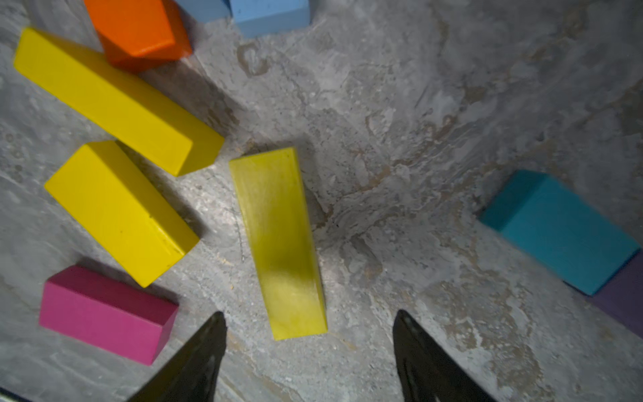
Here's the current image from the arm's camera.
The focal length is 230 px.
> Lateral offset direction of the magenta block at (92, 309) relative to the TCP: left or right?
left
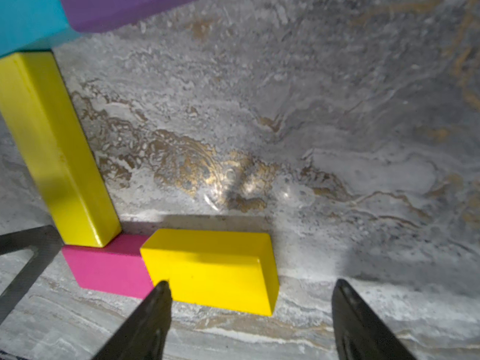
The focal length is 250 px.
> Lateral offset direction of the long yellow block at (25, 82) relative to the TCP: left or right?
left
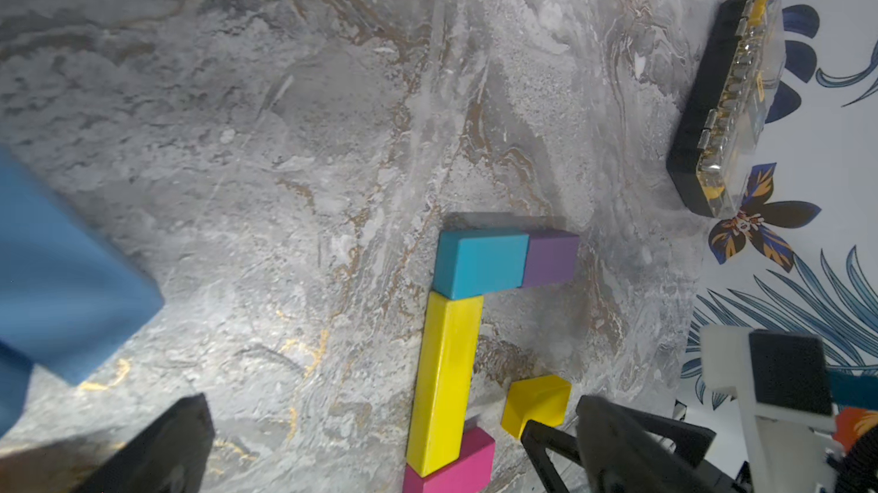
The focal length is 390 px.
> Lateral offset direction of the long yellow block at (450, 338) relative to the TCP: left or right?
right
